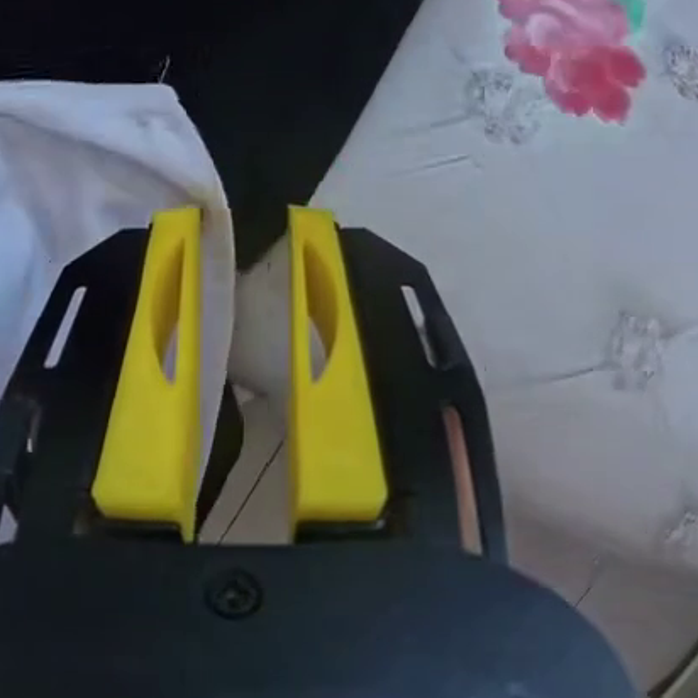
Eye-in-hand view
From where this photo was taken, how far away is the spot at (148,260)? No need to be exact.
About 0.09 meters.
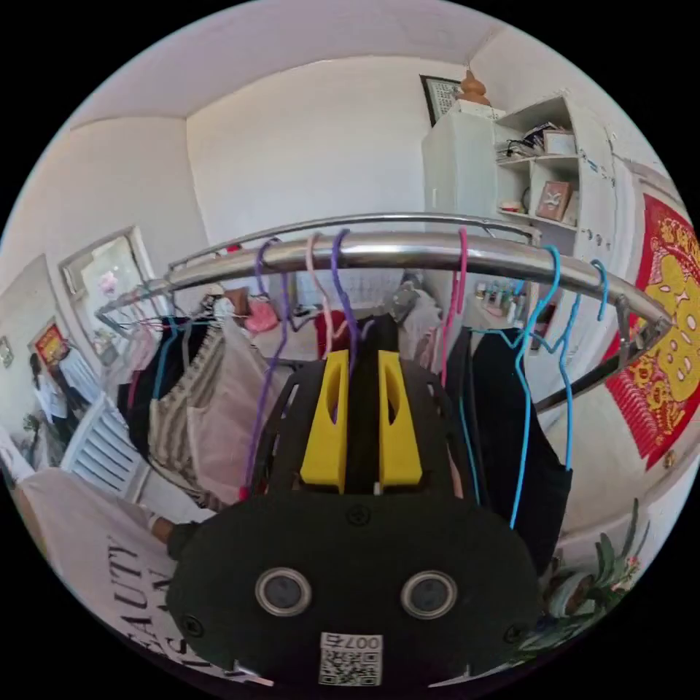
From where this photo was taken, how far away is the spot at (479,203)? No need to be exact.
About 0.74 meters.
